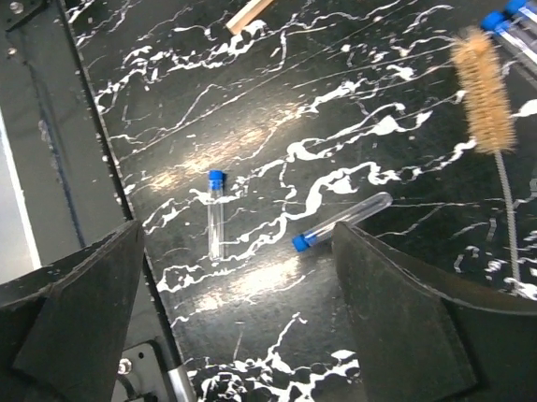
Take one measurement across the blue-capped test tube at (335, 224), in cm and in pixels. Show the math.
True size ≈ 8.9 cm
Edge pixels: (294, 246), (390, 196)
Apparent size = √((390 − 294)² + (246 − 196)²) = 108 px
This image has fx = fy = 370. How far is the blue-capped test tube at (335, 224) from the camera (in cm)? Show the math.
Depth = focal length × true size / apparent size = 370 × 8.9 / 108 = 30.5 cm
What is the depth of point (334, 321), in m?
0.302
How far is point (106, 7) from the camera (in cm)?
42.2
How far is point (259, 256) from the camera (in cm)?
32.9
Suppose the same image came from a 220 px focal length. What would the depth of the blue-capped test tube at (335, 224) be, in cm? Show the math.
Depth = focal length × true size / apparent size = 220 × 8.9 / 108 = 18.1 cm
